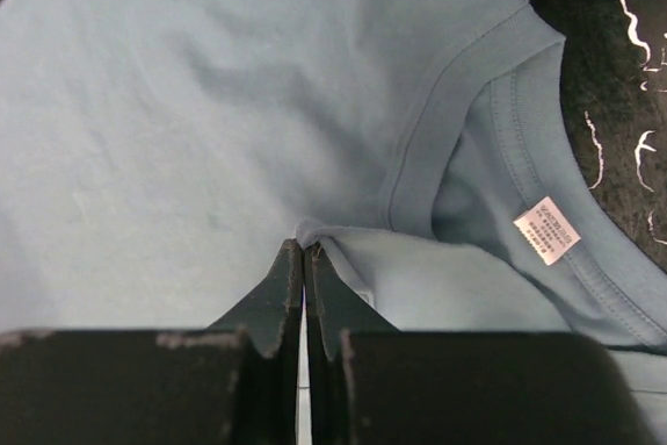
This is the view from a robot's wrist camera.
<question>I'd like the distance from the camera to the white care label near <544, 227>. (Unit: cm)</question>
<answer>around 20.5 cm</answer>
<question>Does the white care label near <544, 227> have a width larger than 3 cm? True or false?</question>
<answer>false</answer>
